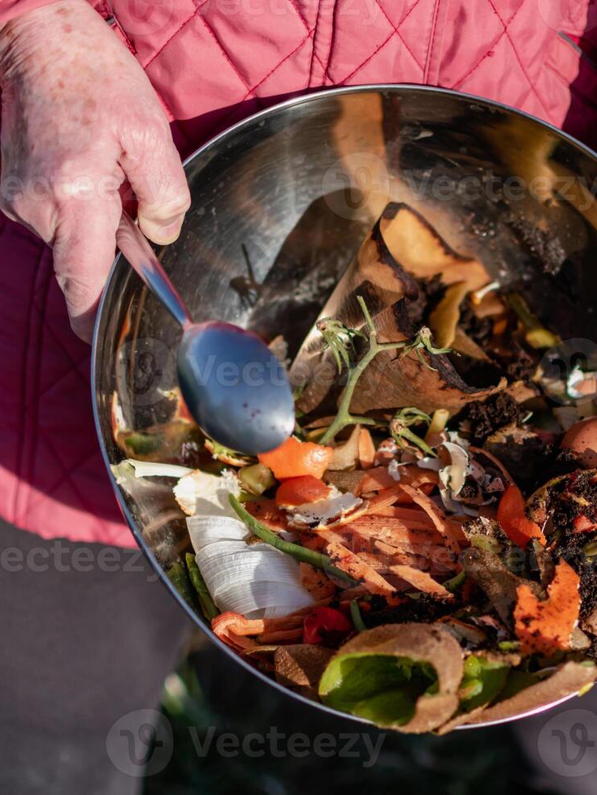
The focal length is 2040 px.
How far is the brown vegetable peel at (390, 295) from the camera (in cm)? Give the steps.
Opposite edges: (391, 201), (391, 409)
True size ≈ 8.6 cm
Apparent size = 409 − 201 = 208 px
Distance from the camera = focal length × true size / apparent size = 2040 × 8.6 / 208 = 84.3 cm
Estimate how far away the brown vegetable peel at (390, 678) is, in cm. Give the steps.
Opposite edges: (319, 679), (462, 679)
True size ≈ 5.3 cm
Apparent size = 462 − 319 = 143 px
Distance from the camera = focal length × true size / apparent size = 2040 × 5.3 / 143 = 75.6 cm
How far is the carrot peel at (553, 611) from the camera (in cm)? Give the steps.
Opposite edges: (555, 565), (554, 652)
True size ≈ 3.3 cm
Apparent size = √((555 − 554)² + (652 − 565)²) = 87 px
Distance from the camera = focal length × true size / apparent size = 2040 × 3.3 / 87 = 77.4 cm
